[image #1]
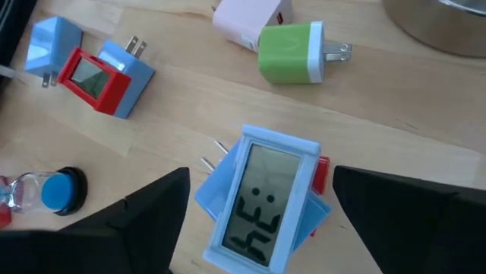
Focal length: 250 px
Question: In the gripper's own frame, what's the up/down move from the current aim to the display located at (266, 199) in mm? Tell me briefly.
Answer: About 6 mm down.

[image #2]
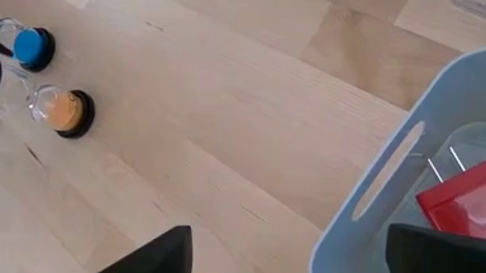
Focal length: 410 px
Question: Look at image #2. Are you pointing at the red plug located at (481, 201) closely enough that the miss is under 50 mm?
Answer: Nope

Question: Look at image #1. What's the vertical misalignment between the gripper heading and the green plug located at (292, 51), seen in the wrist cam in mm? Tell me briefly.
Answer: The green plug located at (292, 51) is 51 mm up.

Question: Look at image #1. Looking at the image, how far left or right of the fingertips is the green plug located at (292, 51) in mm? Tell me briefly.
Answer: 20 mm to the right, more or less.

